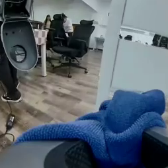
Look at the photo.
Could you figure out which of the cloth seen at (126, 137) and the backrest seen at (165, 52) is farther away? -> My answer is the backrest.
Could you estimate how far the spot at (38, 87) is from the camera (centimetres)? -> About 147 centimetres from the camera.
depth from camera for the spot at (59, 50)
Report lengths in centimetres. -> Roughly 179 centimetres from the viewpoint.
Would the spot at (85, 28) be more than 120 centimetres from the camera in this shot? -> Yes
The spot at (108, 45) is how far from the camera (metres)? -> Roughly 0.17 metres.
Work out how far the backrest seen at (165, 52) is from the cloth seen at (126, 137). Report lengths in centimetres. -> It comes to 18 centimetres.
